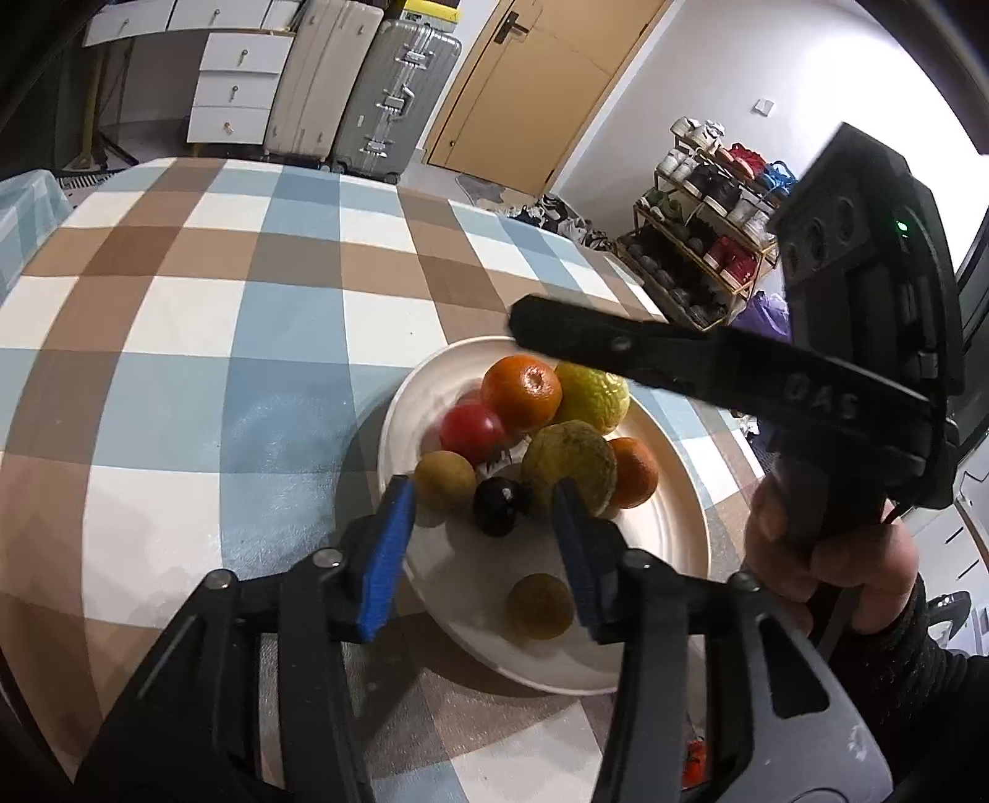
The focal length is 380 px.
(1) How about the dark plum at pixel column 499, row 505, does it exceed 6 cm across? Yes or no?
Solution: no
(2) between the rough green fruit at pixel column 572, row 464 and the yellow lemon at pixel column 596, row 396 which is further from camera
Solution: Farther: the yellow lemon
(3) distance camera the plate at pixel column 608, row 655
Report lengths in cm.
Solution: Maybe 13.7 cm.
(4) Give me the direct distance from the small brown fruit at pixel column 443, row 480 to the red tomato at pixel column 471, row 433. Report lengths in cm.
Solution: Around 2.7 cm.
